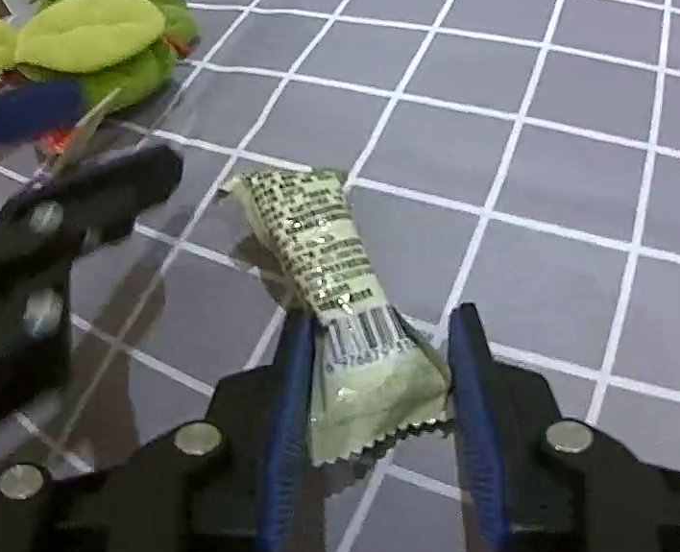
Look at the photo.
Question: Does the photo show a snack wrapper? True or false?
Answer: True.

